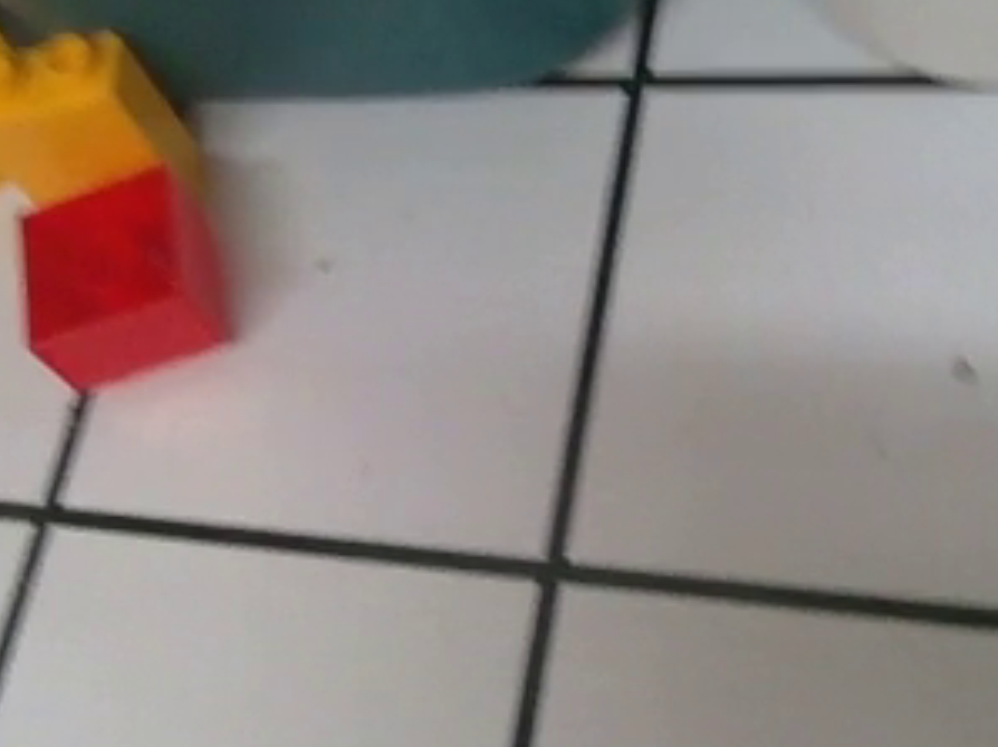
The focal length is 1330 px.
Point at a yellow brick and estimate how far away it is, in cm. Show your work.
Location: (68, 118)
Endpoints: (71, 34), (86, 187)
Apparent size = sqrt((86 - 71)^2 + (187 - 34)^2) = 154 px
Real size ≈ 3.1 cm
Distance = focal length * real size / apparent size = 1330 * 3.1 / 154 = 26.8 cm
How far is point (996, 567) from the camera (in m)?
0.202
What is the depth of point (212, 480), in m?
0.245
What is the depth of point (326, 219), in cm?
26.3
